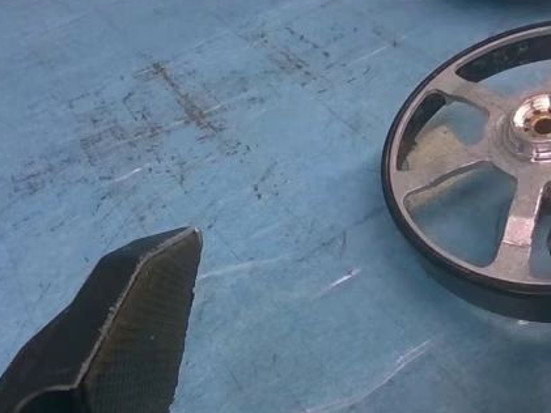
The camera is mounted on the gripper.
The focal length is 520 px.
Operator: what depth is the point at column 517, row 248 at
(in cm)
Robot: About 10.8 cm.
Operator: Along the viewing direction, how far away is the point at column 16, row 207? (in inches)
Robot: Around 7.1 in.
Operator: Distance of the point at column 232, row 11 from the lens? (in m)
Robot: The point at column 232, row 11 sits about 0.242 m away.
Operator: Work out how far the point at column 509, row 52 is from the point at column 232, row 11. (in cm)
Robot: About 13.8 cm, straight-line.
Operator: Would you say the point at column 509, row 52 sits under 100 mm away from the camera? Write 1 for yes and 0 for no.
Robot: 0
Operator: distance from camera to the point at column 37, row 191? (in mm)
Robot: Maybe 184 mm.
